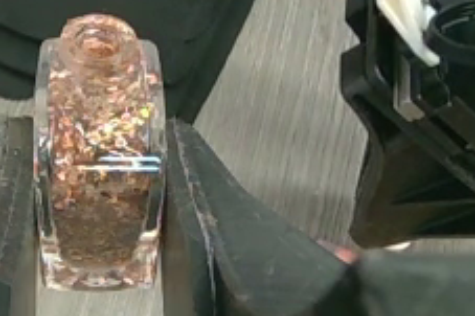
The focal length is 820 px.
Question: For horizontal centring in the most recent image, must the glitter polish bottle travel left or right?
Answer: right

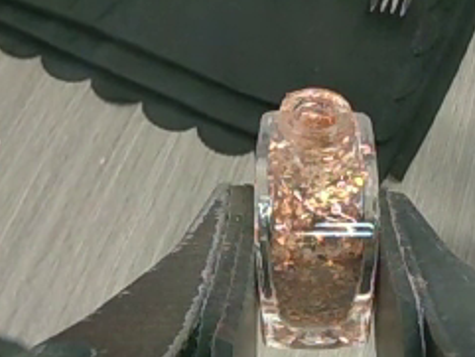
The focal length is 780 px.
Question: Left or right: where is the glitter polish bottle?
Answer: right

